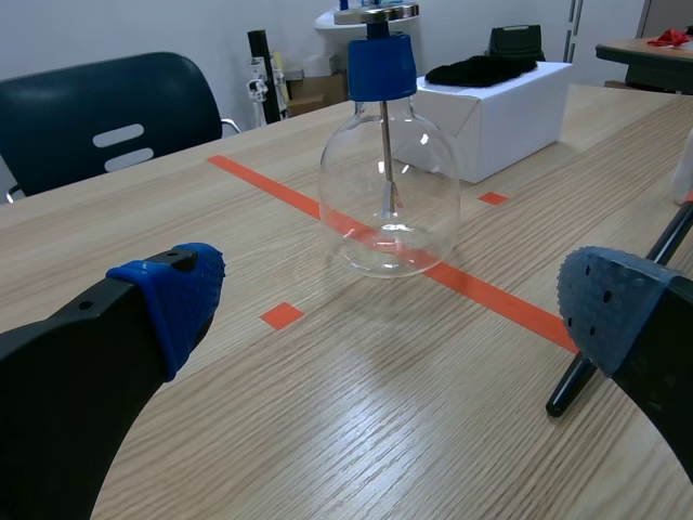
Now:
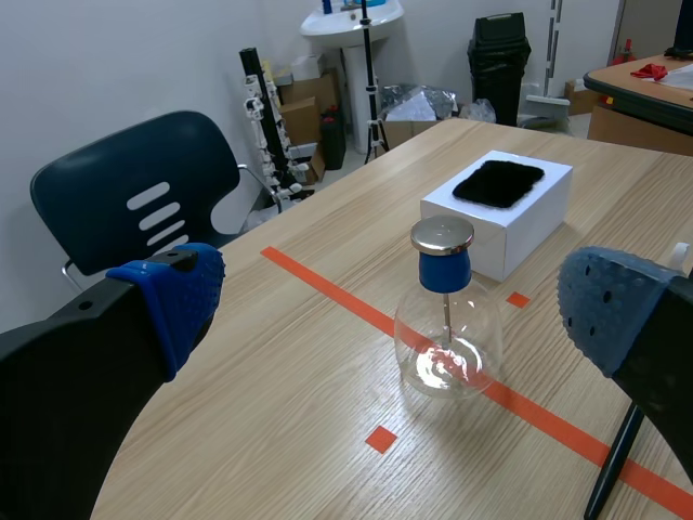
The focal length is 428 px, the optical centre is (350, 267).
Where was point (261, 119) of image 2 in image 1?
[263, 101]
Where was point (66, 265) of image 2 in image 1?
[11, 191]
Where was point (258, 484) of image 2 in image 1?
hidden
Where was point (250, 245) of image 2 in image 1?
[198, 154]
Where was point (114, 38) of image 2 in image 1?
out of view
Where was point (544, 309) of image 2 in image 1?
[522, 207]
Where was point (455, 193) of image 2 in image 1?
[428, 78]
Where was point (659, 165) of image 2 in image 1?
[675, 103]
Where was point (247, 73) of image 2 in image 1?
[253, 54]
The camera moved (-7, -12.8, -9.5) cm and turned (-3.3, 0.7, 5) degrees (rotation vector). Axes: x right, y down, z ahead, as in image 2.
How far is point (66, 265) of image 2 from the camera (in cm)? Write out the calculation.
In image 1: (11, 191)
Lens distortion: small
Without the rotation = (11, 191) rotated by (3.3, -0.7, -5) degrees = (-8, 195)
Parallax in x = -8 - 66 = -74 px
Pixels from centre = -8 - 350 = -358 px
Depth = (focal length × move right - pixels from centre × move ahead) / parallax = (428 × (-7) - (-358) × (-9.5)) / (-74) = (-2996 - 3401) / (-74) = -6397 / (-74) = 86.4 cm
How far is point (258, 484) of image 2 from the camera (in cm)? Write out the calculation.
In image 1: hidden, so can't triangulate
Depth by eye ≈ 34.8 cm
